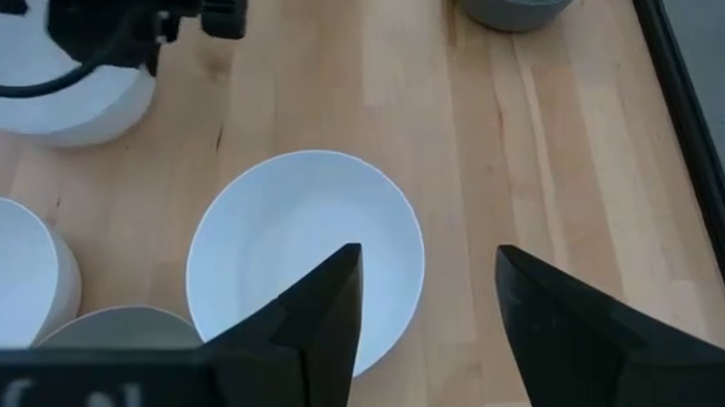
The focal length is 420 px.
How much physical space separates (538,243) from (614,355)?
13.87 inches

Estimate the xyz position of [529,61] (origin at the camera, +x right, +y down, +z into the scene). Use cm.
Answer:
(19.0, -16.1, 46.4)

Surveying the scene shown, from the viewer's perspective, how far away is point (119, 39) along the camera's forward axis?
0.879 feet

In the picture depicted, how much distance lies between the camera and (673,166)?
41.8cm

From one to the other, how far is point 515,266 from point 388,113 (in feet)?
1.186

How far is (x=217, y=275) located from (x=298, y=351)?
0.871 ft

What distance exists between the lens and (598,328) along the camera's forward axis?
6.3 cm

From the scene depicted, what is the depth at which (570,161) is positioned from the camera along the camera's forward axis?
41.8 centimetres

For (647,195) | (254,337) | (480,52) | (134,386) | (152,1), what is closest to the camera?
(134,386)

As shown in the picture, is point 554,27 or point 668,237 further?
point 554,27

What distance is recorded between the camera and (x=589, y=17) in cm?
49.1

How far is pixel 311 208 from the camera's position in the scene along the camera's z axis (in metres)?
0.340

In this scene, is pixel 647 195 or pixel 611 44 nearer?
pixel 647 195

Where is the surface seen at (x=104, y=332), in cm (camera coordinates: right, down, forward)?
(-19.1, 9.6, 32.0)

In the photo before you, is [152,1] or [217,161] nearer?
[152,1]

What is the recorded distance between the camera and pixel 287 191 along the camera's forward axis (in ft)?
1.072

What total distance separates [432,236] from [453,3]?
0.968 feet

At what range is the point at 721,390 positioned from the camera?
0.042 metres

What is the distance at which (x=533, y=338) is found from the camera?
0.082 m

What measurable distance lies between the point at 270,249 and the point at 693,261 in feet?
1.286

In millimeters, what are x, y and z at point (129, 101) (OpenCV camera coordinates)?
(-205, -90, 377)

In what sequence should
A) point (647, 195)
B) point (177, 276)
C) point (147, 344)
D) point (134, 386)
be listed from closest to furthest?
1. point (134, 386)
2. point (147, 344)
3. point (177, 276)
4. point (647, 195)

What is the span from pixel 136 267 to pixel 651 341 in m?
0.395
